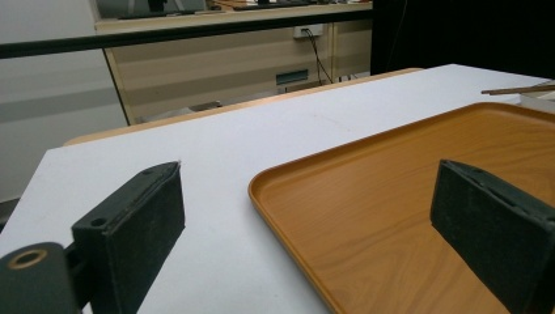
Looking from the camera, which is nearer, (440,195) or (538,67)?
(440,195)

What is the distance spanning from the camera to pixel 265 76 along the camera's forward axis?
1536 mm

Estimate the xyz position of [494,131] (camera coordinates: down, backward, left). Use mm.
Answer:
(-30, -330, -253)

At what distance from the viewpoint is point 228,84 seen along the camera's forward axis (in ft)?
4.81

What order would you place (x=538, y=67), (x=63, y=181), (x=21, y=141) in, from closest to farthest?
1. (x=63, y=181)
2. (x=538, y=67)
3. (x=21, y=141)

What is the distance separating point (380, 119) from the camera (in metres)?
0.39

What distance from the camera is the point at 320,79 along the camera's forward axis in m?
1.69

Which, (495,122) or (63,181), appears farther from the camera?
(495,122)

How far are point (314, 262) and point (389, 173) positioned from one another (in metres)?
0.13

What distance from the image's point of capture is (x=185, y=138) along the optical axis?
379 mm

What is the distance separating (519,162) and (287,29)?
54.80 inches

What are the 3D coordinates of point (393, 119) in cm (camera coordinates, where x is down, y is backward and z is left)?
(-5.1, -39.0, -15.8)

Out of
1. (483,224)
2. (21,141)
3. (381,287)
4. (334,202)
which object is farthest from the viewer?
(21,141)

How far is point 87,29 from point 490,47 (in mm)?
1557

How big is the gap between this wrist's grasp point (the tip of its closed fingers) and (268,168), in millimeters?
157

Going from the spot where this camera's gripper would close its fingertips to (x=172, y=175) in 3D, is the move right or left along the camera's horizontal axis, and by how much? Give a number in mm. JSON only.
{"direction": "left", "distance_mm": 42}

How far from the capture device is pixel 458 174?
0.274 ft

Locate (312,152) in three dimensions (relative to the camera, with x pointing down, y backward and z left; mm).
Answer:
(-5, -321, -38)

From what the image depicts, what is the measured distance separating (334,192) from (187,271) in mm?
132

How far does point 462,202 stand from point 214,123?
1.228ft

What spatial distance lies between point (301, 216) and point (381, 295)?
3.24 inches

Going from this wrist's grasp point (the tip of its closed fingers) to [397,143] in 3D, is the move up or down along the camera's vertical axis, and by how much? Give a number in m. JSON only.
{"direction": "up", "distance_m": 0.023}

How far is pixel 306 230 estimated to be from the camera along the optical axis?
21.0 cm

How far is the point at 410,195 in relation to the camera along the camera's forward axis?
0.777 ft

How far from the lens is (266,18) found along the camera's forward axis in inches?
44.24

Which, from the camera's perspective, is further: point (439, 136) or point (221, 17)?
point (221, 17)

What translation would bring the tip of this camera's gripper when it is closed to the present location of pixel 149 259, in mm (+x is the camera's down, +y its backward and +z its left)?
(19, 40, 43)
